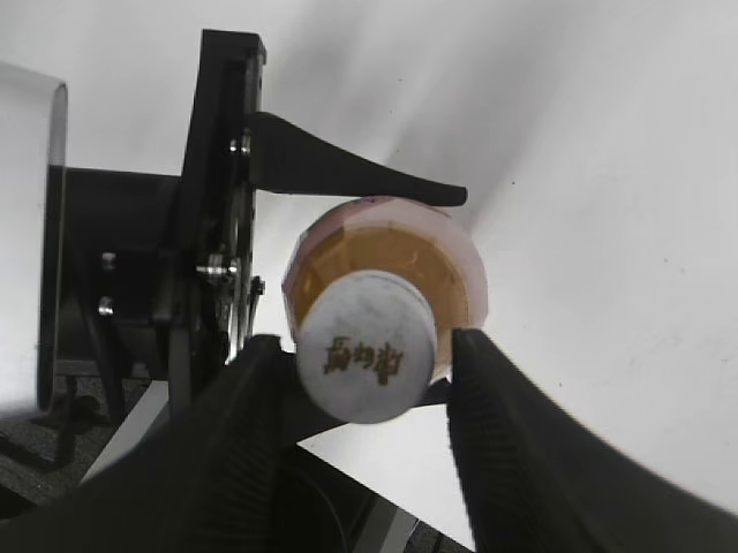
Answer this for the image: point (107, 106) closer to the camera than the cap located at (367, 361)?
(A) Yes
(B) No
(B) No
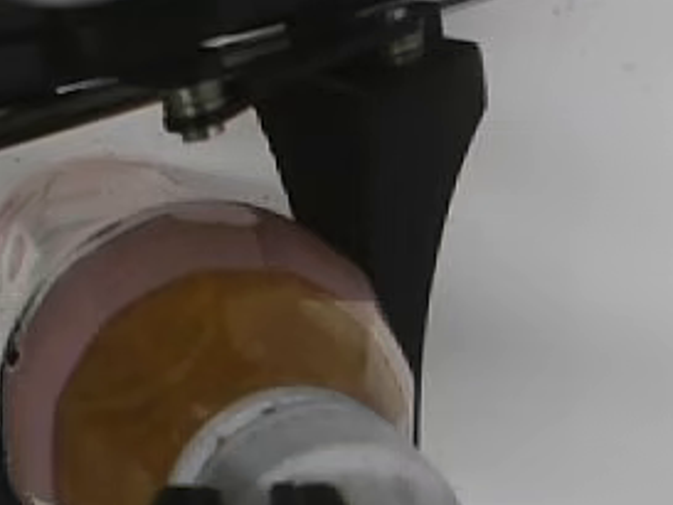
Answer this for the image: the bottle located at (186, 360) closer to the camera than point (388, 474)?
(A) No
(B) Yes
(A) No
